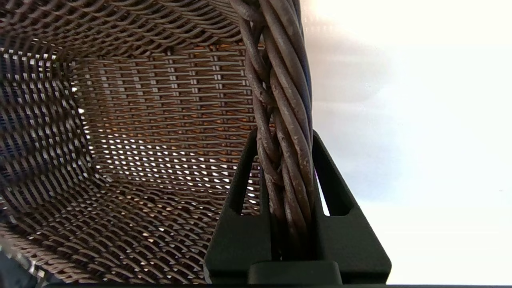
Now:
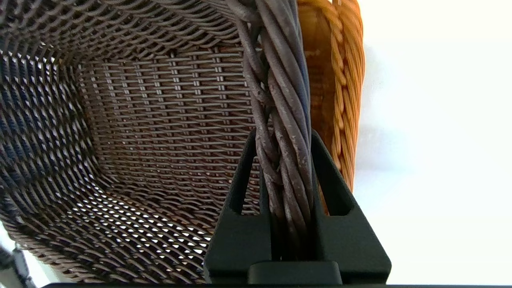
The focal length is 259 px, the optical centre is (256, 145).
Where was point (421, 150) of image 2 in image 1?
[353, 93]
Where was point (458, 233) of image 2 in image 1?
[380, 161]
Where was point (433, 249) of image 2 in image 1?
[363, 175]
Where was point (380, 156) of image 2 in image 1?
[324, 99]
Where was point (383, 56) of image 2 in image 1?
[326, 15]
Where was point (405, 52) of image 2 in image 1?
[342, 11]
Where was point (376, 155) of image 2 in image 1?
[321, 99]
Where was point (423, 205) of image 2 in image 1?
[355, 139]
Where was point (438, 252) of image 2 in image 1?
[366, 178]
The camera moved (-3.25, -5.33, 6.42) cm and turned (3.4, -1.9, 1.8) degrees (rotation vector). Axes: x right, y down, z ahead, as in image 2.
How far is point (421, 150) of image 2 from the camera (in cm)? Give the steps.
Match in image 1: (353, 93)
Lens distortion: small
With the camera's turn undone = (353, 93) rotated by (-3.4, 1.9, -1.8) degrees = (360, 105)
Shift in x = 360 - 421 = -61 px
Pixels from centre = 360 - 256 = 104 px
Depth = (focal length · move right - pixels from centre · move ahead) / shift = (259 · (-3.25) - 104 · 6.42) / (-61) = (-841.75 - 667.68) / (-61) = -1509.43 / (-61) = 24.7 cm
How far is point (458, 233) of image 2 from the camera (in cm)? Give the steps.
Match in image 1: (380, 161)
Lens distortion: small
With the camera's turn undone = (380, 161) rotated by (-3.4, 1.9, -1.8) degrees = (392, 173)
Shift in x = 392 - 458 = -66 px
Pixels from centre = 392 - 256 = 136 px
Depth = (focal length · move right - pixels from centre · move ahead) / shift = (259 · (-3.25) - 136 · 6.42) / (-66) = (-841.75 - 873.12) / (-66) = -1714.87 / (-66) = 26.0 cm
